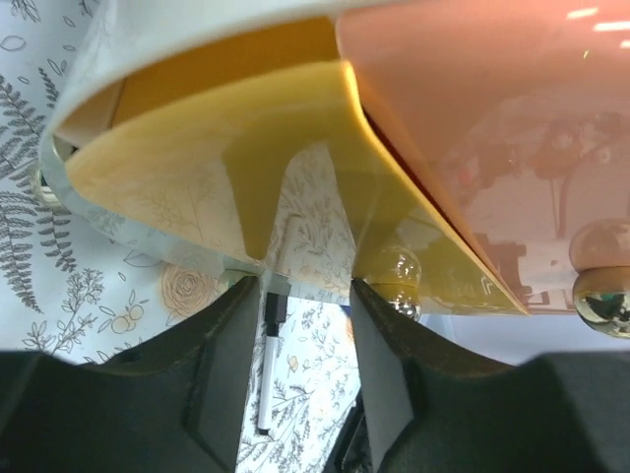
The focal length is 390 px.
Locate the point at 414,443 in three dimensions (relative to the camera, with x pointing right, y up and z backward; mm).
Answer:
(18, -34, -65)

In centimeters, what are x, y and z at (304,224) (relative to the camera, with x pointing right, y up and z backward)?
(-0.1, 0.4, -9.4)

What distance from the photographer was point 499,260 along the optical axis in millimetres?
107

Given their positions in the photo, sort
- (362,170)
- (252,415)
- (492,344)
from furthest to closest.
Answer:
1. (492,344)
2. (252,415)
3. (362,170)

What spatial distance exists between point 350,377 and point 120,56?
1.279 ft

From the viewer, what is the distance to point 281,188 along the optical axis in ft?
0.249

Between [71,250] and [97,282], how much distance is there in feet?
0.067

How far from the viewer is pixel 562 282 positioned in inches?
4.86

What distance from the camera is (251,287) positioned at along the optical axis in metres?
0.131

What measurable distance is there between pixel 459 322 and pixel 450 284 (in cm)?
64.2

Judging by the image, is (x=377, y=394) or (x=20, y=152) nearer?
(x=377, y=394)

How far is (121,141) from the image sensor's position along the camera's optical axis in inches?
2.64

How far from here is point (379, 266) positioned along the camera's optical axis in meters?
0.123

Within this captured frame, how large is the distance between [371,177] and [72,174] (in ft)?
0.216

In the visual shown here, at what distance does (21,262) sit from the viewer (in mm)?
166

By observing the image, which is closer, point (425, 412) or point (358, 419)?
point (425, 412)

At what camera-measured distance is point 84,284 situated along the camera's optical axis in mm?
187

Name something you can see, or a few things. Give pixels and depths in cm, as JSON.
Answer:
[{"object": "yellow drawer", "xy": [197, 168], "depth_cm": 7.2}, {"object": "black-capped pen", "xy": [266, 374], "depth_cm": 28.9}]
